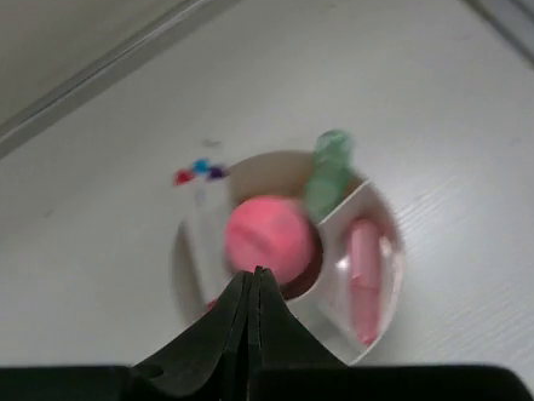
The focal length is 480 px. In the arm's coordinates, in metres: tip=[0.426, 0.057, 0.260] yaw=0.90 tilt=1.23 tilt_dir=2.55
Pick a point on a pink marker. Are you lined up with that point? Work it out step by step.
Pink marker: pixel (362, 233)
Where the gripper would land if lowered vertically: (336, 344)
Error right in the image ≈ 0.029 m
Error up in the image ≈ 0.057 m
Image right, in the arm's axes = (cos(yaw), sin(yaw)) = (cos(0.90), sin(0.90)) = (0.622, 0.783)
Image up, in the arm's axes = (-sin(yaw), cos(yaw)) = (-0.783, 0.622)
Move = error right * image right + error up * image up = 0.029 * (0.622, 0.783) + 0.057 * (-0.783, 0.622) = (-0.027, 0.058) m
Target = tip + move = (0.426, 0.057) + (-0.027, 0.058) = (0.399, 0.115) m
Distance to move = sqrt((-0.027)^2 + 0.058^2) = 0.064 m
Lined up (within 0.02 m)? 0.064 >= 0.02, so no
